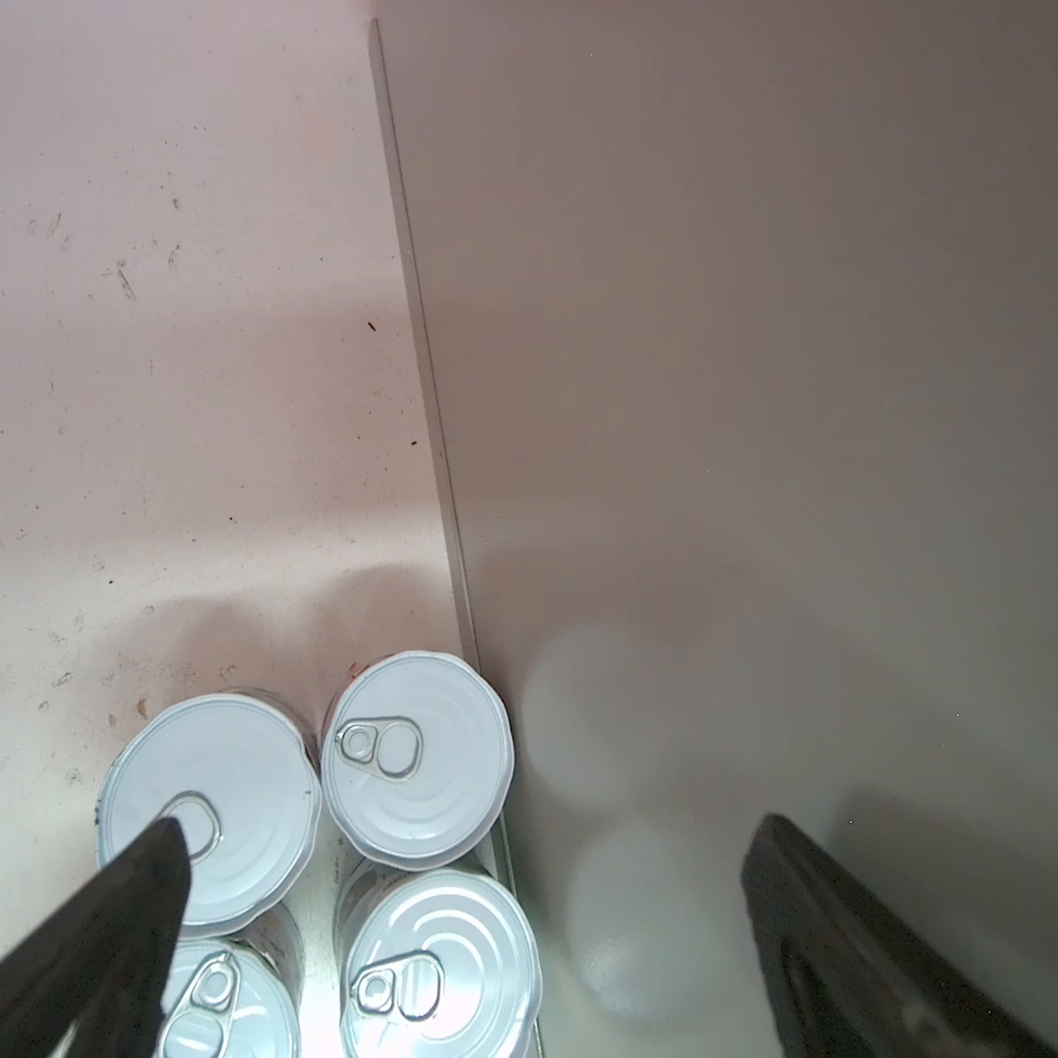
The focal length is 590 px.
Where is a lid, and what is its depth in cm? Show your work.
Pixel: (420, 736)
Opposite edges: (328, 731), (507, 787)
Span in pixels = √((507 − 328)² + (787 − 731)²) = 188 px
Real span ≈ 7.3 cm
Depth = focal length × real span ÷ span in pixels = 590 × 7.3 ÷ 188 = 22.9 cm
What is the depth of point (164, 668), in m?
0.269
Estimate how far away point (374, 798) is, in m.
0.223
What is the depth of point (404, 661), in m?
0.235
